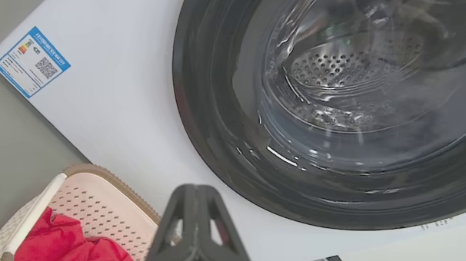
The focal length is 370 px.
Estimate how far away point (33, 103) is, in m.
0.575
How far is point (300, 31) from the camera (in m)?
0.452
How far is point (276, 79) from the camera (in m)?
0.489
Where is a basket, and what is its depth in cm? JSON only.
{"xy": [88, 195], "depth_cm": 49.5}
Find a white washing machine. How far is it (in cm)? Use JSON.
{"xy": [334, 43], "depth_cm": 46.2}
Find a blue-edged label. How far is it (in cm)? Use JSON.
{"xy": [33, 62], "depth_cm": 52.6}
